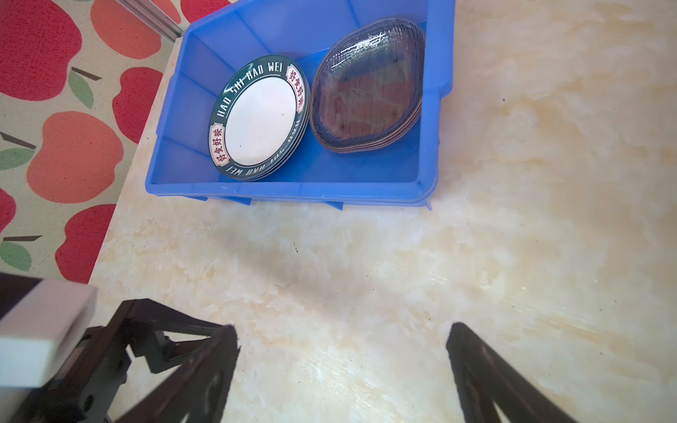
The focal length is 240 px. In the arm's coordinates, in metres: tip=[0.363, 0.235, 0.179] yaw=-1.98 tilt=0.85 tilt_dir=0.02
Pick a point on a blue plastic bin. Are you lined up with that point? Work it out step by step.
Blue plastic bin: pixel (297, 28)
Where the gripper would land if lowered straight down: (410, 299)
Gap right in the picture ≈ -0.113 m
Gap up in the picture ≈ 0.324 m
Picture right, in the arm's axes = (cos(yaw), sin(yaw)) = (cos(-1.98), sin(-1.98)) = (-0.398, -0.917)
Picture up, in the arm's axes = (-sin(yaw), cos(yaw)) = (0.917, -0.398)
Move = gap right × picture right + gap up × picture up = -0.113 × (-0.398, -0.917) + 0.324 × (0.917, -0.398) = (0.342, -0.025) m
New position = tip + move = (0.363, 0.235) + (0.342, -0.025) = (0.705, 0.210) m
Length of the move = √(0.342² + (-0.025)²) = 0.343 m
Lined up (within 0.02 m)? 0.343 ≥ 0.02, so no
